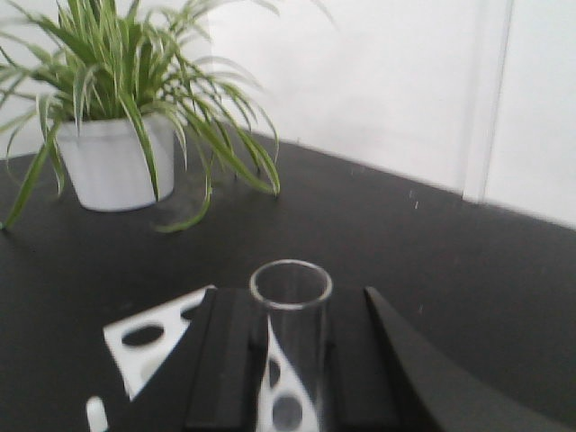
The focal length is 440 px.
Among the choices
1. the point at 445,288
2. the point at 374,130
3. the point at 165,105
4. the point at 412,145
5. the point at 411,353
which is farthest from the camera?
the point at 374,130

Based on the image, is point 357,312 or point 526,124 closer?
point 357,312

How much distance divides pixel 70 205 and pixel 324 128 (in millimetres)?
474

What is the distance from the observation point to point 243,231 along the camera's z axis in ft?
1.873

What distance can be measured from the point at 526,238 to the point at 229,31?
791 mm

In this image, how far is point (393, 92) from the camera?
718 mm

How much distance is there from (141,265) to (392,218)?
32.6 centimetres

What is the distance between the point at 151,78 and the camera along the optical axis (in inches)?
23.39

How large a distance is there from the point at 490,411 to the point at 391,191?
2.097 ft

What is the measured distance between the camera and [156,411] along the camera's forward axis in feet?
0.239

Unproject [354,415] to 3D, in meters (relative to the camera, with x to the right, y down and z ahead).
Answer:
(0.012, 0.037, 0.078)

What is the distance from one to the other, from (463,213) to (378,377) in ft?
1.856

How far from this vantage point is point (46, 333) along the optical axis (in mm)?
395

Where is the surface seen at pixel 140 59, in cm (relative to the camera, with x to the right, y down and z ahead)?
(-18.3, -18.3, 56.7)

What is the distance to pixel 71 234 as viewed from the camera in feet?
1.867

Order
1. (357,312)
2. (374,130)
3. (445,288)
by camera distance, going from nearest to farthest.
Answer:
(357,312), (445,288), (374,130)

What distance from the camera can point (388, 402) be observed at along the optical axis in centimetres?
8.1

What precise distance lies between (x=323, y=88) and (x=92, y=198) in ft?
1.501

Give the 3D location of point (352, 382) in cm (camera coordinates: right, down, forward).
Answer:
(1.3, 3.4, 8.5)

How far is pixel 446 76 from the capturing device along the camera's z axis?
638mm

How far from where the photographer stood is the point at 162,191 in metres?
0.674

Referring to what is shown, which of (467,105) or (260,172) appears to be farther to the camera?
(260,172)
